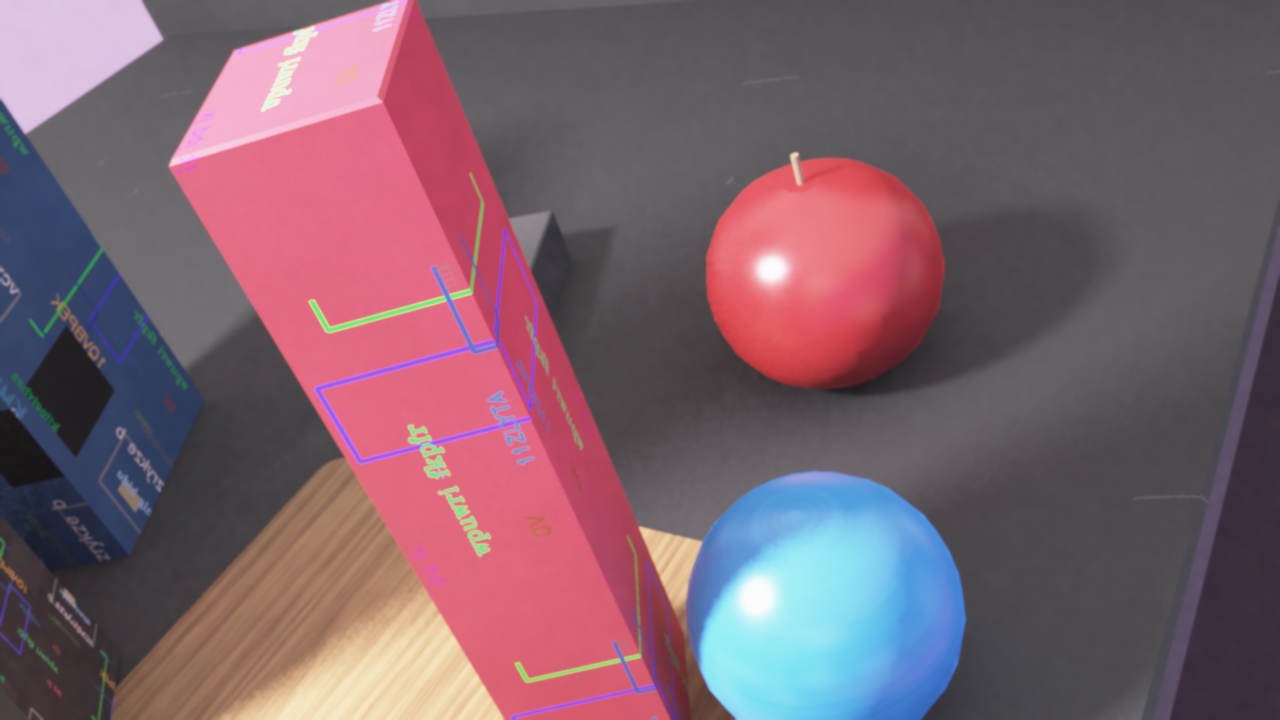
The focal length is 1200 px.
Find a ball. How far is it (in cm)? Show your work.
Location: (824, 603)
Opposite edges: (686, 596), (962, 596)
Size in pixels = 962 - 686 = 276 px
True size ≈ 6.3 cm
Depth = focal length · true size / size in pixels = 1200 · 6.3 / 276 = 27.4 cm
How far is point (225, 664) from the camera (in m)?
0.387
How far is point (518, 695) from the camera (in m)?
0.283
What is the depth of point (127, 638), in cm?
41.3
